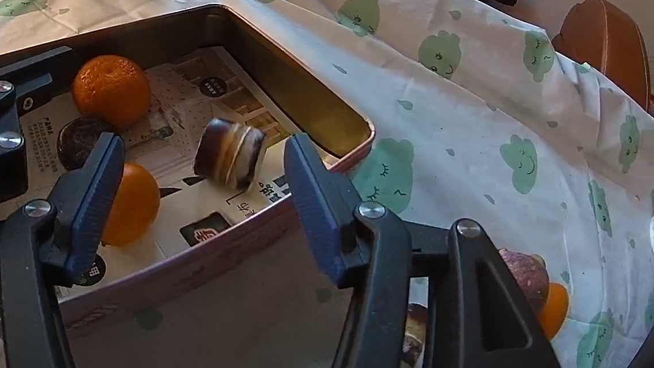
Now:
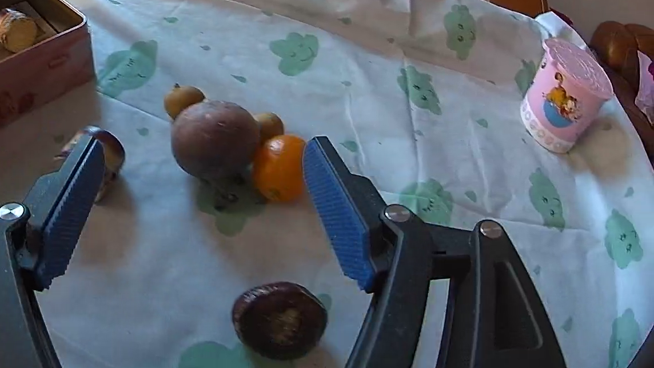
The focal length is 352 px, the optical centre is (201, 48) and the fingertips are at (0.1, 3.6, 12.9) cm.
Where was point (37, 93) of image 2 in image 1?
[292, 225]
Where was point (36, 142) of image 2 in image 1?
[290, 298]
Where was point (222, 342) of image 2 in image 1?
out of view
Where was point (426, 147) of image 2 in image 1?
[607, 275]
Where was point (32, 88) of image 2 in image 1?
[292, 221]
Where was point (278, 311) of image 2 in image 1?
out of view
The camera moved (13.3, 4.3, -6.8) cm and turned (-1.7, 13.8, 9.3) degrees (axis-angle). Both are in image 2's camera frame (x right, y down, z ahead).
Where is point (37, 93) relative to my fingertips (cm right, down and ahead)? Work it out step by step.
In image 1: (292, 225)
Lens distortion: too large to triangulate
Depth ~ 22.4 cm
Right of the camera ~ -11.4 cm
Down from the camera ~ 3.1 cm
Offset = (right, down, depth) - fingertips = (-11.4, 3.1, 22.4) - (0.1, 3.6, 12.9) = (-11.5, -0.5, 9.5) cm
Would the fingertips close on that exact spot? no
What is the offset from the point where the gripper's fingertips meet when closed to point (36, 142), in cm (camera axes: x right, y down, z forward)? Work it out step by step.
In image 1: (290, 298)
Lens distortion: too large to triangulate
Depth ~ 20.4 cm
Right of the camera ~ -10.7 cm
Down from the camera ~ 6.1 cm
Offset = (right, down, depth) - fingertips = (-10.7, 6.1, 20.4) - (0.1, 3.6, 12.9) = (-10.8, 2.5, 7.5) cm
Would the fingertips close on that exact spot? no
